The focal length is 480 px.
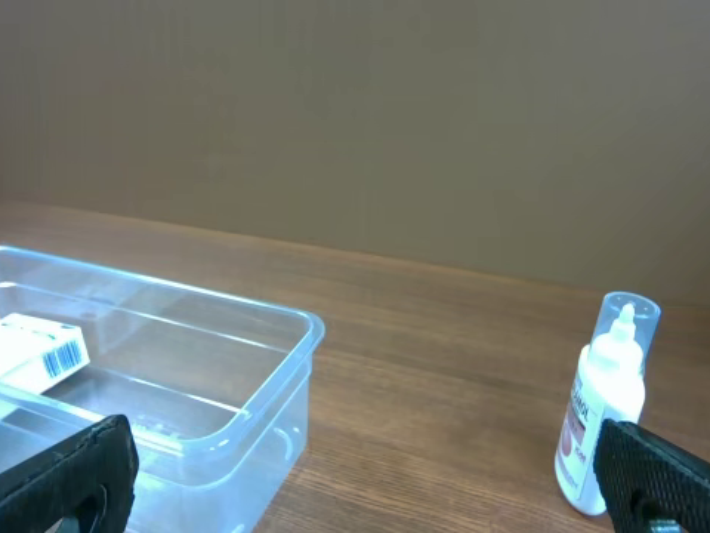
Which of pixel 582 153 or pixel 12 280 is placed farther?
pixel 582 153

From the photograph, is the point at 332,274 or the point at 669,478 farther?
the point at 332,274

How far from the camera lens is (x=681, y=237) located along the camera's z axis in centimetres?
52.9

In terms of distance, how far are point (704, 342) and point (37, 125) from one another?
967 millimetres

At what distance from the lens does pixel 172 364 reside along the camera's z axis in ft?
1.272

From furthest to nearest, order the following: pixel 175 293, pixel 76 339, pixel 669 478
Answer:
pixel 76 339 → pixel 175 293 → pixel 669 478

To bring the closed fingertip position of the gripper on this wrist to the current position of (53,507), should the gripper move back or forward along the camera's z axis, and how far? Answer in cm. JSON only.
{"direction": "back", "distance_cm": 2.2}

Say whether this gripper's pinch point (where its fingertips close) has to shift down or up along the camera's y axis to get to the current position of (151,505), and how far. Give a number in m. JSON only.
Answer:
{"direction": "down", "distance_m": 0.085}

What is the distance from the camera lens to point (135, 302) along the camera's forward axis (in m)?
0.371

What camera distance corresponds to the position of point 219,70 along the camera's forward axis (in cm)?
63.9

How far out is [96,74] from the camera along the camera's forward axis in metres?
0.705

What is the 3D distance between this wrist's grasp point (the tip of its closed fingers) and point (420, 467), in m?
0.260

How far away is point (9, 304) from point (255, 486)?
0.290 meters

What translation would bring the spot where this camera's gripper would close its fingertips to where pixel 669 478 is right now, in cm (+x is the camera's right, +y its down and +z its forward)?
(4.4, -0.1, -2.3)

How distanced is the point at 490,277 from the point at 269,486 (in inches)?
16.05

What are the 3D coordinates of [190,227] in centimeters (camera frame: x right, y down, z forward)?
(-25.2, -6.0, 75.0)

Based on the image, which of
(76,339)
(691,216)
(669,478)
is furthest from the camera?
(691,216)

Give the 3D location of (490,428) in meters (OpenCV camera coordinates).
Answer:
(0.105, 0.125, 0.365)

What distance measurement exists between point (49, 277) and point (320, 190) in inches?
13.75

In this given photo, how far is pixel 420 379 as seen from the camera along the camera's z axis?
0.419 m

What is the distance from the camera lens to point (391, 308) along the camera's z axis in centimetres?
53.3

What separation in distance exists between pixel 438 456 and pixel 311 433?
0.310 feet

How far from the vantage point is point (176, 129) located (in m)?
0.697

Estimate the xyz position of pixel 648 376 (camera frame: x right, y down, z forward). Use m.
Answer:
(0.271, 0.102, 0.427)

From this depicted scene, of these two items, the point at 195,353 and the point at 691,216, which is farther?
the point at 691,216

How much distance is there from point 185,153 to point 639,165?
1.954 feet

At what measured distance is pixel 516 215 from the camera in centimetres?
58.3
